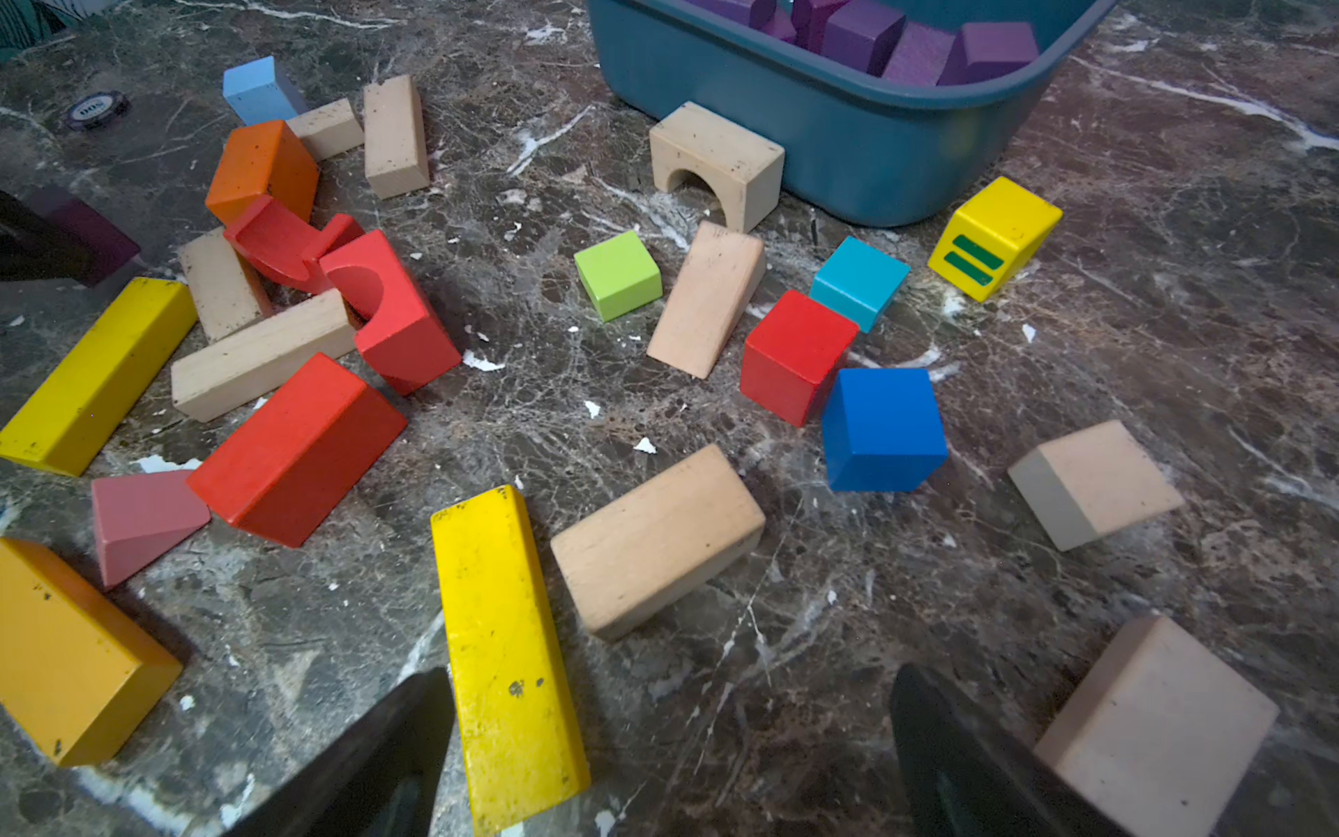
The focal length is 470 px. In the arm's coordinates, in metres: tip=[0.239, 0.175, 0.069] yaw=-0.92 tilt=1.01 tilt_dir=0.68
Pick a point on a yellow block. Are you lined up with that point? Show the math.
Yellow block: at (527, 768)
Spot straight below the gripper: (676, 710)
Offset right in the picture ≈ -0.040 m
Offset up in the picture ≈ -0.013 m
Picture right, in the arm's axes = (cos(yaw), sin(yaw)) = (cos(-0.92), sin(-0.92)) = (0.606, -0.796)
Picture up, in the arm's axes = (-sin(yaw), cos(yaw)) = (0.796, 0.606)
Move = offset right × picture right + offset up × picture up = -0.040 × (0.606, -0.796) + (-0.013) × (0.796, 0.606) = (-0.035, 0.024) m
Goal = tip + move = (0.239, 0.175) + (-0.035, 0.024) = (0.204, 0.199) m
Length of the move = √((-0.035)² + 0.024²) = 0.042 m
Lined up (within 0.02 m)? 0.042 ≥ 0.02, so no
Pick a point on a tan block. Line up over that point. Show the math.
Tan block: at (1155, 736)
Spot straight below the gripper: (676, 710)
Offset right in the picture ≈ 0.124 m
Offset up in the picture ≈ -0.007 m
Picture right, in the arm's axes = (cos(yaw), sin(yaw)) = (cos(-0.92), sin(-0.92)) = (0.606, -0.796)
Picture up, in the arm's axes = (-sin(yaw), cos(yaw)) = (0.796, 0.606)
Move = offset right × picture right + offset up × picture up = 0.124 × (0.606, -0.796) + (-0.007) × (0.796, 0.606) = (0.070, -0.103) m
Goal = tip + move = (0.239, 0.175) + (0.070, -0.103) = (0.309, 0.072) m
Length of the move = √(0.070² + (-0.103)²) = 0.125 m
Already lined up (within 0.02 m)? 0.125 ≥ 0.02, so no
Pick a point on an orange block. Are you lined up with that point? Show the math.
Orange block: at (267, 164)
Spot straight below the gripper: (676, 710)
Offset right in the picture ≈ -0.205 m
Offset up in the picture ≈ 0.224 m
Picture right, in the arm's axes = (cos(yaw), sin(yaw)) = (cos(-0.92), sin(-0.92)) = (0.606, -0.796)
Picture up, in the arm's axes = (-sin(yaw), cos(yaw)) = (0.796, 0.606)
Move = offset right × picture right + offset up × picture up = -0.205 × (0.606, -0.796) + 0.224 × (0.796, 0.606) = (0.054, 0.299) m
Goal = tip + move = (0.239, 0.175) + (0.054, 0.299) = (0.293, 0.474) m
Length of the move = √(0.054² + 0.299²) = 0.304 m
Lined up (within 0.02 m)? 0.304 ≥ 0.02, so no
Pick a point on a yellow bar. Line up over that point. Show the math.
Yellow bar: at (150, 298)
Spot straight below the gripper: (676, 710)
Offset right in the picture ≈ -0.248 m
Offset up in the picture ≈ 0.158 m
Picture right, in the arm's axes = (cos(yaw), sin(yaw)) = (cos(-0.92), sin(-0.92)) = (0.606, -0.796)
Picture up, in the arm's axes = (-sin(yaw), cos(yaw)) = (0.796, 0.606)
Move = offset right × picture right + offset up × picture up = -0.248 × (0.606, -0.796) + 0.158 × (0.796, 0.606) = (-0.025, 0.293) m
Goal = tip + move = (0.239, 0.175) + (-0.025, 0.293) = (0.214, 0.468) m
Length of the move = √((-0.025)² + 0.293²) = 0.294 m
Already lined up (within 0.02 m)? 0.294 ≥ 0.02, so no
